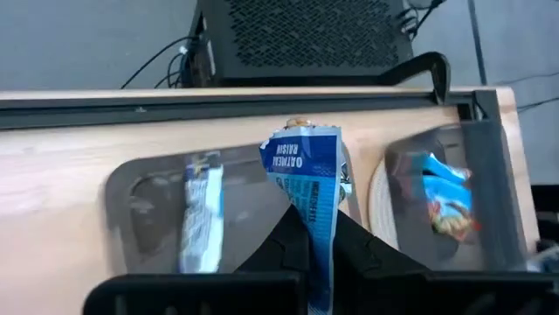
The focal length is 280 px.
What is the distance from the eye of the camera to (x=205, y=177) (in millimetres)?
259

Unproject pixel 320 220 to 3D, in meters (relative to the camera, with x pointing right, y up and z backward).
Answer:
(0.011, -0.016, -0.077)

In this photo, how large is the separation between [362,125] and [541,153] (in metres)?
2.533

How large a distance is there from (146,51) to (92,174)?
0.933 meters

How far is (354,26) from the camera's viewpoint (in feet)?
2.378

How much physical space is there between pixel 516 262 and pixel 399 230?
0.146 metres

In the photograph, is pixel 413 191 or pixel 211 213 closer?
pixel 211 213

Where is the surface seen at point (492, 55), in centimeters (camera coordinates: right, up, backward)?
(152.8, 76.1, -203.3)

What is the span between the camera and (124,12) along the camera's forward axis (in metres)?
1.002

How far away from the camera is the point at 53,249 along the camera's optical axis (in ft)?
0.729

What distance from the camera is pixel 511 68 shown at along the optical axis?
2.116 metres

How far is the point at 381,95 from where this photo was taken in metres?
0.369

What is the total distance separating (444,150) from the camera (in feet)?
1.309

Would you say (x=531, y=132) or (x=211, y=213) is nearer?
(x=211, y=213)

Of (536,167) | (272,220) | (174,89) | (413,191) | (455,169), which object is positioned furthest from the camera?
(536,167)

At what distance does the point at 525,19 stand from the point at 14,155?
319.9 cm

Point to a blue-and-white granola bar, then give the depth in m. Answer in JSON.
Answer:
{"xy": [307, 178], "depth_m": 0.081}

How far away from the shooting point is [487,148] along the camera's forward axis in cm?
38.7
